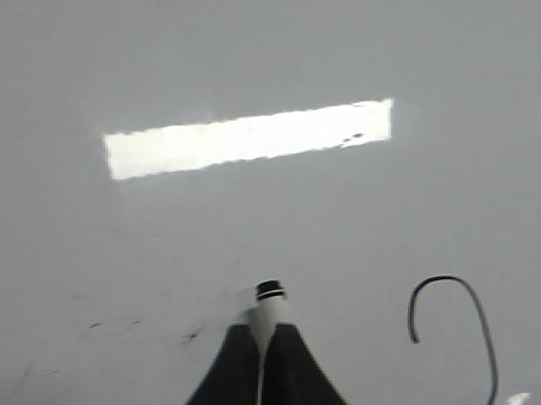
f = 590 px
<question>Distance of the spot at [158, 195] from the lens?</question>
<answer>~33.3 cm.</answer>
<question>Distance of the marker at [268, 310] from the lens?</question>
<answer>~32.3 cm.</answer>
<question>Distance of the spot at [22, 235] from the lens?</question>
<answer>~30.8 cm.</answer>
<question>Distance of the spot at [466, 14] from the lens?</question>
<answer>~43.8 cm.</answer>
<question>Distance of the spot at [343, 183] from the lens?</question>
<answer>~36.4 cm.</answer>
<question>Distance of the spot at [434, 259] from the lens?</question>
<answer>~35.8 cm.</answer>
